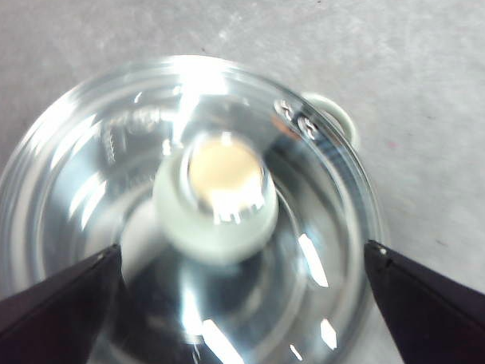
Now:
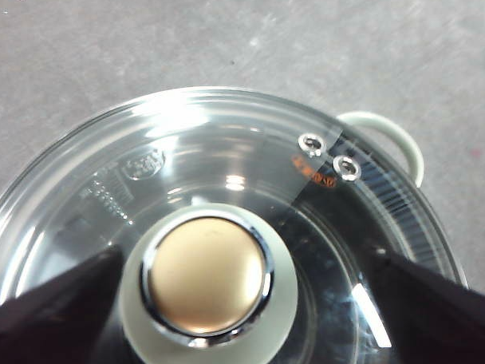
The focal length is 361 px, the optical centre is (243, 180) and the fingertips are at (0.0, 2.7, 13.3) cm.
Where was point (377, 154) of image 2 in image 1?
[328, 124]
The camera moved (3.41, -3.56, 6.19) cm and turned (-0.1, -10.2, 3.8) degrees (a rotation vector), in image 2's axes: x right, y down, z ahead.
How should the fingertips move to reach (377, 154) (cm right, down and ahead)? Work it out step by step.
Match in image 1: (328, 124)
Lens distortion: small
With the camera's turn undone = (328, 124) rotated by (0.1, 10.2, -3.8) degrees = (395, 112)
Disparity in y = 112 − 154 = -42 px
Pixels from centre = 112 − 180 = -68 px
Depth = (focal length × move down − pixels from centre × move ahead) / disparity = (361 × (-3.56) − (-68) × 6.19) / (-42) = (-1285.16 − (-420.92)) / (-42) = -864.24 / (-42) = 20.6 cm
Right of the camera = (x − centre x) × depth / focal length = (377 − 243) × 20.6 / 361 = 7.6 cm
Down from the camera = (y − centre y) × depth / focal length = (154 − 180) × 20.6 / 361 = -1.5 cm
Offset = (right, down, depth) − fingertips = (7.6, -1.5, 20.6) − (0.0, 2.7, 13.3) = (7.6, -4.2, 7.3) cm
Would the fingertips close on that exact spot? no
